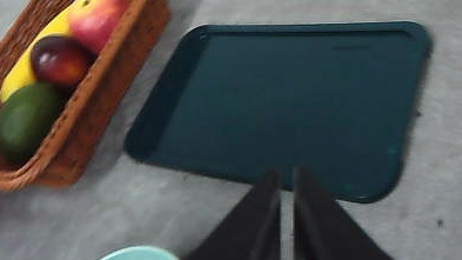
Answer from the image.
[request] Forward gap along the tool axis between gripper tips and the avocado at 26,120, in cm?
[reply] 33.6 centimetres forward.
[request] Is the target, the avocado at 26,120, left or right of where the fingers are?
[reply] Left, as far as I can tell.
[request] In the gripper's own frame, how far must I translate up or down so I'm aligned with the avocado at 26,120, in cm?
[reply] You'd move 16.0 centimetres down.
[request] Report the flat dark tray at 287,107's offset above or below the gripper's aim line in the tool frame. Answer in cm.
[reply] It's 12.9 centimetres down in the gripper's frame.
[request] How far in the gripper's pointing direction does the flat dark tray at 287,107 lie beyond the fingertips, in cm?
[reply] It's 30.0 centimetres.
